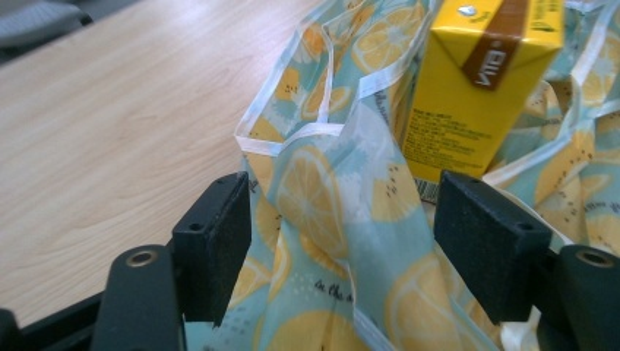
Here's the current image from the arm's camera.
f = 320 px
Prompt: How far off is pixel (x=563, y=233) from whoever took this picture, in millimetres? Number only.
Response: 152

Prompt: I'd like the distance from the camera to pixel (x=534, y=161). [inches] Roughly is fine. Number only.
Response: 6

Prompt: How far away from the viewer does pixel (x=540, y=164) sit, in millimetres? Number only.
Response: 149

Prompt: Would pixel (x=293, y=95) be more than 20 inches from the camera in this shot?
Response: Nope.

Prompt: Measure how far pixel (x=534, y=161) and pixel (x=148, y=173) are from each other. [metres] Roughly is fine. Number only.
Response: 0.23

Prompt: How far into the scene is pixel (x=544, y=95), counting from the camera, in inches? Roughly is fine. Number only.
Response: 7

